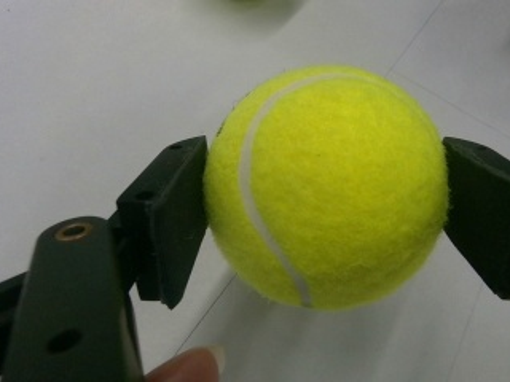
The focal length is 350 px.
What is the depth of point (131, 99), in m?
0.172
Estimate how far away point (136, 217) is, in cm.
7.5
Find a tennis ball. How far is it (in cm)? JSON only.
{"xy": [327, 193], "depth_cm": 8.0}
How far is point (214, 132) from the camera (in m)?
0.171
